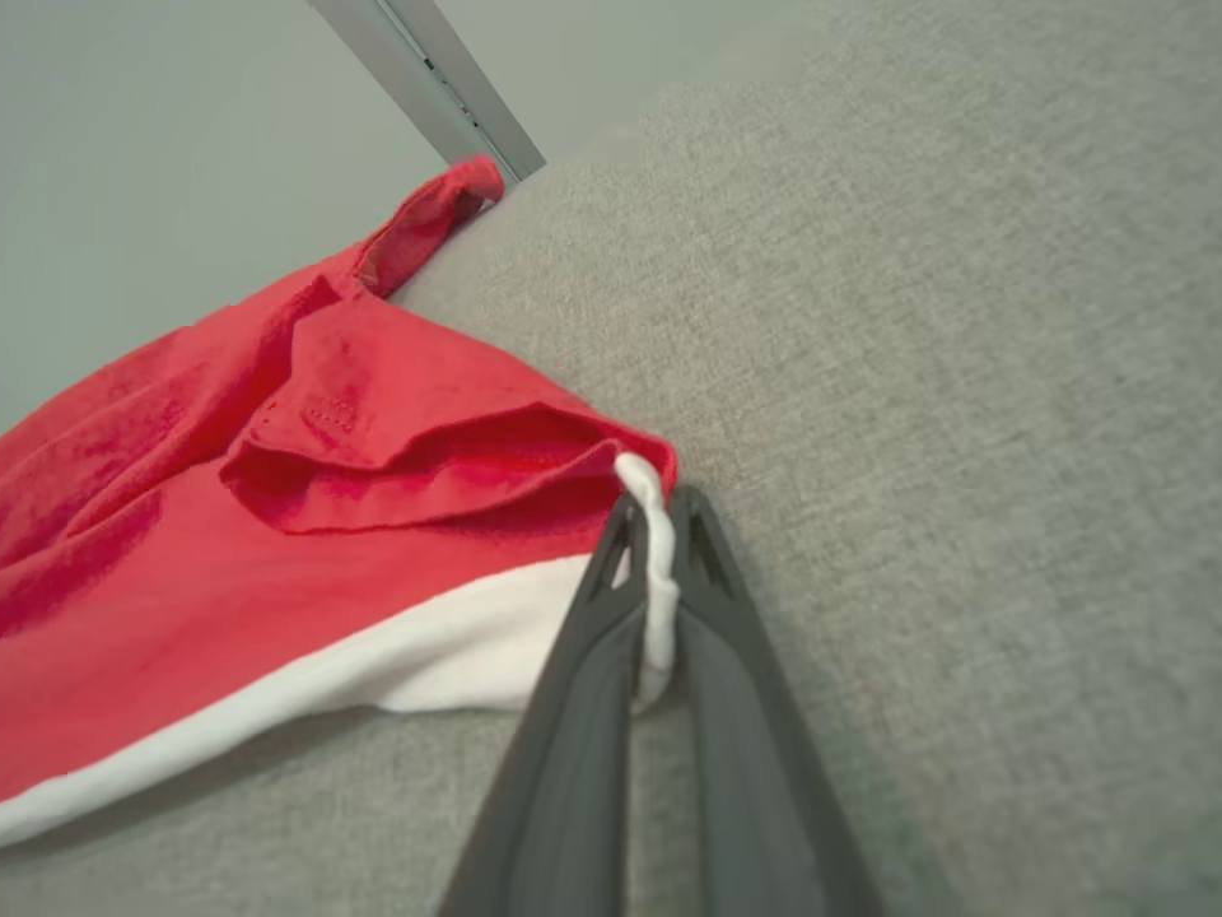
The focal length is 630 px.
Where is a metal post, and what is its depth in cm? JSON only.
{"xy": [423, 82], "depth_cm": 49.4}
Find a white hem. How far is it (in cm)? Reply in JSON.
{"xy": [649, 559], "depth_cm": 8.5}
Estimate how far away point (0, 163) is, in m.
0.48
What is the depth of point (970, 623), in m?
0.08
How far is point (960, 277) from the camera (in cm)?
10.8
